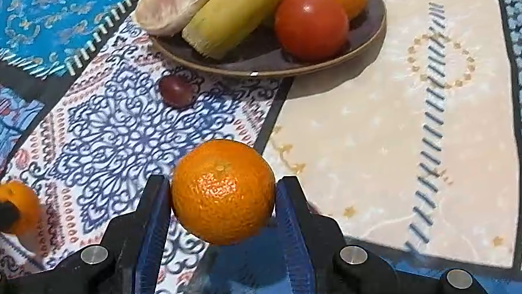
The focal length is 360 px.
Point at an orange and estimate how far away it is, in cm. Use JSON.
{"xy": [222, 183], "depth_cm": 11.0}
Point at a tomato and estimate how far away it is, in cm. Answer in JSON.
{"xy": [312, 25], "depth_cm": 21.9}
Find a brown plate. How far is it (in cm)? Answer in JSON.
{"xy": [257, 57], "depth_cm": 25.5}
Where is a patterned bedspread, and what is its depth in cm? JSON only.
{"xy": [480, 144], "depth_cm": 18.4}
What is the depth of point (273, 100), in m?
0.236
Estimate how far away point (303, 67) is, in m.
0.217
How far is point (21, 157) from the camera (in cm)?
24.3
